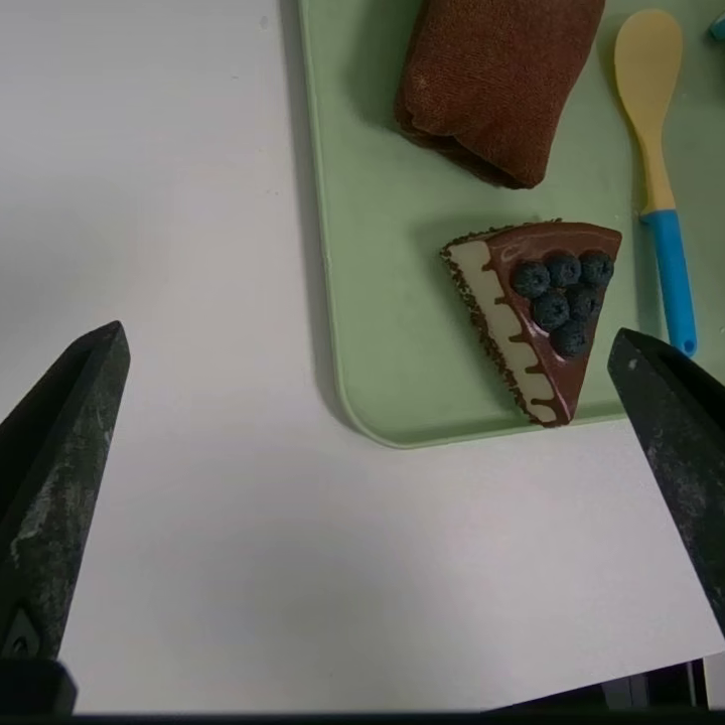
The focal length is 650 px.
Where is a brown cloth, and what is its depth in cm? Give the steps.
Pixel: (500, 51)
Opposite edges: (409, 47), (567, 97)
Size in the image = sqrt((567 - 409)**2 + (97 - 47)**2) = 166 px
Real size ~ 7.5 cm
Distance from the camera = focal length * real size / size in the image = 650 * 7.5 / 166 = 29.4 cm
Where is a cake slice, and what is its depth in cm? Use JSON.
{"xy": [532, 270], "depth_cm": 27.1}
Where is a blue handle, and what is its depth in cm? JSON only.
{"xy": [662, 220], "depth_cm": 33.2}
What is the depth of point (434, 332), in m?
0.317
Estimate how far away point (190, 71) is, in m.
0.292
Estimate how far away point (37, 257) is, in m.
0.277
